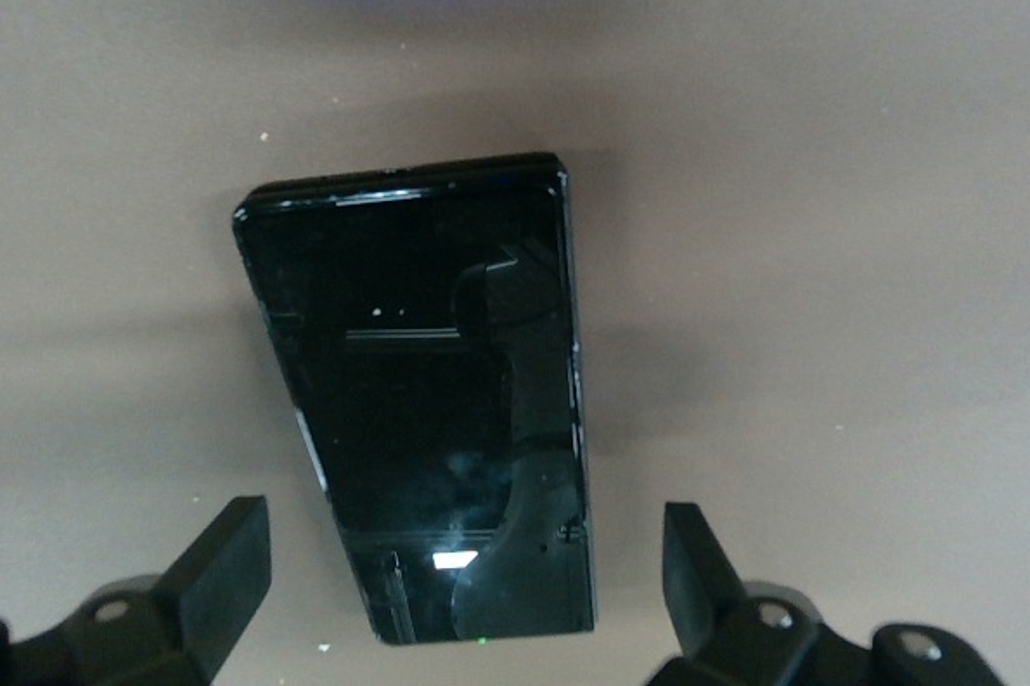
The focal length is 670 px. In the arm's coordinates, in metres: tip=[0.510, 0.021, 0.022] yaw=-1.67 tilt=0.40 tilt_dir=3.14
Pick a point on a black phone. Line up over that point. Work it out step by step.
Black phone: at (414, 288)
Where the gripper would land: (472, 466)
Offset right in the image ~ -0.012 m
Offset up in the image ~ 0.056 m
Image right, in the arm's axes = (cos(yaw), sin(yaw)) = (cos(-1.67), sin(-1.67)) = (-0.099, -0.995)
Image up, in the arm's axes = (-sin(yaw), cos(yaw)) = (0.995, -0.099)
Move = offset right * image right + offset up * image up = -0.012 * (-0.099, -0.995) + 0.056 * (0.995, -0.099) = (0.057, 0.006) m
New position = tip + move = (0.510, 0.021) + (0.057, 0.006) = (0.567, 0.027) m
Length of the move = sqrt(0.057**2 + 0.006**2) = 0.057 m
Lined up before moving (within 0.02 m)? 0.057 >= 0.02, so no
